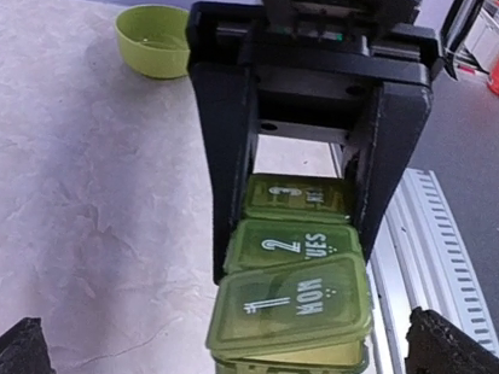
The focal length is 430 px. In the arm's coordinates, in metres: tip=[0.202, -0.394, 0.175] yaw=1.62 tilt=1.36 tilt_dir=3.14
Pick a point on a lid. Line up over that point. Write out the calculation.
Lid: pixel (302, 305)
Spot straight below the gripper: (226, 345)
Offset right in the picture ≈ 0.019 m
Offset up in the picture ≈ 0.010 m
Picture right, in the arm's axes = (cos(yaw), sin(yaw)) = (cos(1.62), sin(1.62)) = (-0.049, 0.999)
Picture up, in the arm's axes = (-sin(yaw), cos(yaw)) = (-0.999, -0.049)
Move = offset right × picture right + offset up × picture up = 0.019 × (-0.049, 0.999) + 0.010 × (-0.999, -0.049) = (-0.011, 0.018) m
Goal = tip + move = (0.202, -0.394) + (-0.011, 0.018) = (0.191, -0.376) m
Distance to move = √((-0.011)² + 0.018²) = 0.021 m
Lined up before the move (within 0.02 m)? 0.021 ≥ 0.02, so no
